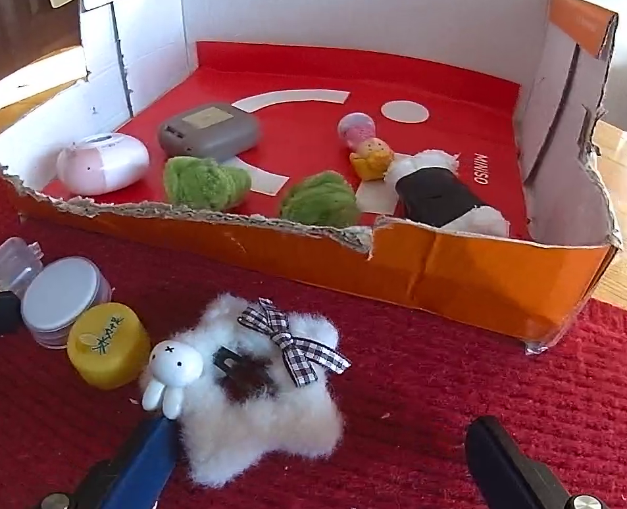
Measure the surface at (173, 449) to the surface at (22, 358), straight line. I need it in millimeters. Just the number. -> 84
So how far away from us is the surface at (389, 118) in this picture? I need it in millimeters. Just the number. -> 249
So how far is the surface at (443, 31) from the surface at (389, 118)? I need it in millimeters. Just the number. -> 79
How far away from the viewer does the surface at (375, 402) sit? I need it in millimeters. Just the number. -> 121
Estimate the distance between the camera and the surface at (443, 31). I need it in millimeters. Just the number. -> 240
